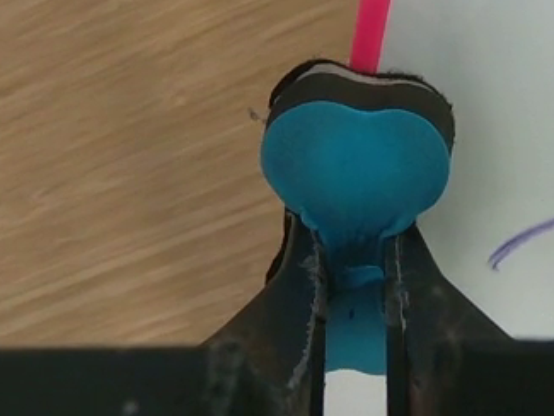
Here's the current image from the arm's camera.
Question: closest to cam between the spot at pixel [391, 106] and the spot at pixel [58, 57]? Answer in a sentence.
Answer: The spot at pixel [391, 106] is closest.

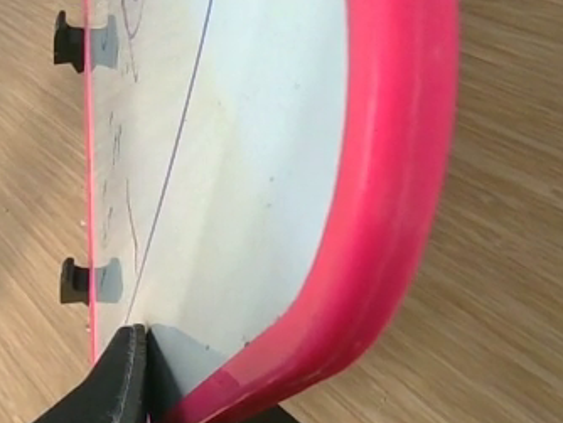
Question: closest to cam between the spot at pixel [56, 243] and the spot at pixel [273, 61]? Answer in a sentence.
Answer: The spot at pixel [273, 61] is closest.

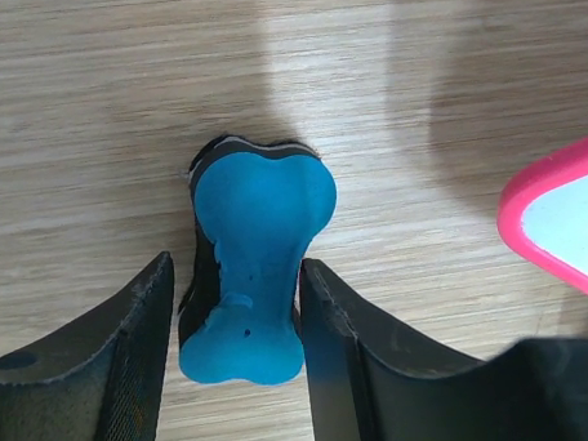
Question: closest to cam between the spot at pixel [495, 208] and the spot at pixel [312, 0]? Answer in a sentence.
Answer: The spot at pixel [312, 0] is closest.

